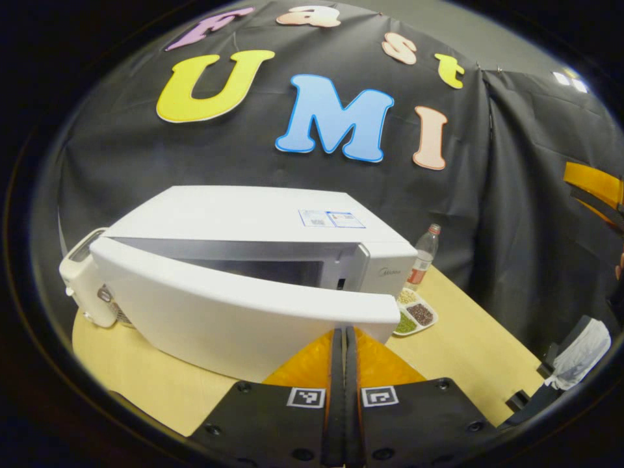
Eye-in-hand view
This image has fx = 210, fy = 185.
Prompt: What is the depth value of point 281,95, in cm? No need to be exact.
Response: 49 cm

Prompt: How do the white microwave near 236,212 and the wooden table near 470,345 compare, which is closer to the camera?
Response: the white microwave

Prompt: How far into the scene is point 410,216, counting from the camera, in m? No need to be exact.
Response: 0.75 m

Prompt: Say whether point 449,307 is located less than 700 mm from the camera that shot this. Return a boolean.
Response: true

